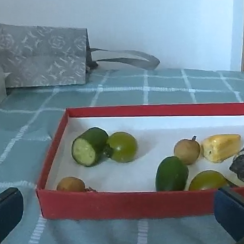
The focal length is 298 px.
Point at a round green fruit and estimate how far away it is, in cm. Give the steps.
Position in the image: (123, 146)
Edge pixels: (122, 132), (122, 162)
Size in the image = 162 - 132 = 30 px
Physical size ~ 3.4 cm
Depth = focal length * physical size / size in the image = 298 * 3.4 / 30 = 33.8 cm
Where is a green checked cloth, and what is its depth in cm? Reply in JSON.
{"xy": [161, 88], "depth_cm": 59.0}
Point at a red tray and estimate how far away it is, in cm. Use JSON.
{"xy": [185, 202], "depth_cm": 24.3}
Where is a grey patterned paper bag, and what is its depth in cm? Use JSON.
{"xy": [26, 61], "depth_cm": 58.5}
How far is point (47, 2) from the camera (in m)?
0.833
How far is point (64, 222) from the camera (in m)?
0.252
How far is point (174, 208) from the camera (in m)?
0.246
